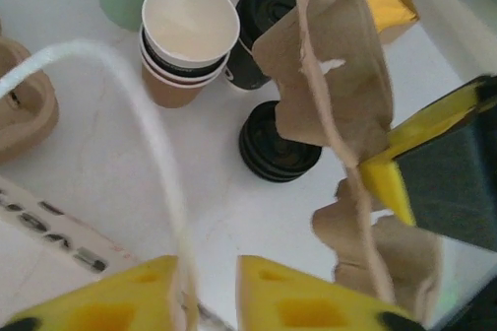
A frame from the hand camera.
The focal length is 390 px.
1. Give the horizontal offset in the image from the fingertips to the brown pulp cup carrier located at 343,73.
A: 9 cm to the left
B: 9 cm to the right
B
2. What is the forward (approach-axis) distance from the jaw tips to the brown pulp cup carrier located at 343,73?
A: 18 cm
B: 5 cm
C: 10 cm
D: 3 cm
A
